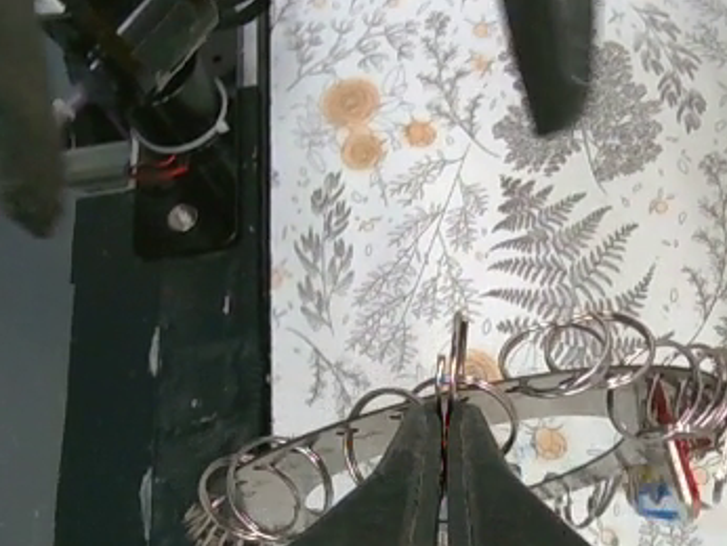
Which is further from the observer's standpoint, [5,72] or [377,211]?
[377,211]

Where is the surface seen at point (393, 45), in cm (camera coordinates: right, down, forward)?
(2.2, -15.8, 58.2)

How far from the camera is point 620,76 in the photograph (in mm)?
532

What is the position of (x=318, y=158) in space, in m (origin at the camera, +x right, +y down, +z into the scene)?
(-0.028, -0.075, 0.553)

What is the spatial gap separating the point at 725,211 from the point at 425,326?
0.192 meters

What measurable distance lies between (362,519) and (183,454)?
1.349 ft

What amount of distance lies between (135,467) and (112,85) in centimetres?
21.5

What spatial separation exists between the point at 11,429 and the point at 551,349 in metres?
0.324

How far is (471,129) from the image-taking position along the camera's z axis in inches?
21.17

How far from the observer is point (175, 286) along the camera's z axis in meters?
0.535

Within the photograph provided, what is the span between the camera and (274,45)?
604 mm

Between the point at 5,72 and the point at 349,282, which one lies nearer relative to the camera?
the point at 5,72

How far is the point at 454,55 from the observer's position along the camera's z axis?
22.33 inches

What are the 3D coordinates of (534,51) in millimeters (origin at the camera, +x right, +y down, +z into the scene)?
(21, -27, 100)

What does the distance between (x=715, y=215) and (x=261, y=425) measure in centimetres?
29.4

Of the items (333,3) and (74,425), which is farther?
(333,3)

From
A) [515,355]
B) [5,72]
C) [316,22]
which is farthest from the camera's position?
[316,22]

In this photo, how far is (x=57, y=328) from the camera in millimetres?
538

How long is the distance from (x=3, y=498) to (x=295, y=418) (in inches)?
6.98

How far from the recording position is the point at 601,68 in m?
0.539

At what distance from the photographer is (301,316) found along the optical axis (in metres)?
0.504

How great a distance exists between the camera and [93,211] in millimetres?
573

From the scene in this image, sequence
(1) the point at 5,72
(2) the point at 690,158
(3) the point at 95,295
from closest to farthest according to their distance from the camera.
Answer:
(1) the point at 5,72, (2) the point at 690,158, (3) the point at 95,295
